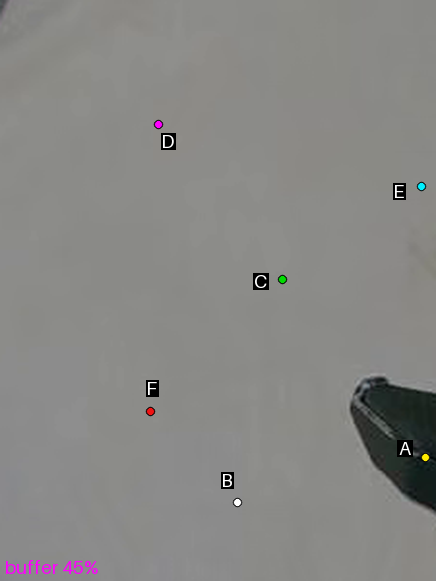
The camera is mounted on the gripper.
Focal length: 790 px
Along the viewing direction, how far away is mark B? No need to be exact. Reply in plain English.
Depth: 45 cm.
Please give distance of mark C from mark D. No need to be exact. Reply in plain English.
Best guess: 13 cm.
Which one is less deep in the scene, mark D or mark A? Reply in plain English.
Mark A.
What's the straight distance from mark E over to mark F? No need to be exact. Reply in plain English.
About 25 cm, straight-line.
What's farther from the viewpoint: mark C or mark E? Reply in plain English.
Mark C is deeper.
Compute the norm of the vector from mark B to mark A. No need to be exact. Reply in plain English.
Around 38 cm, point to point.
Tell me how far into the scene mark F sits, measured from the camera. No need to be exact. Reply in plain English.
51 cm.
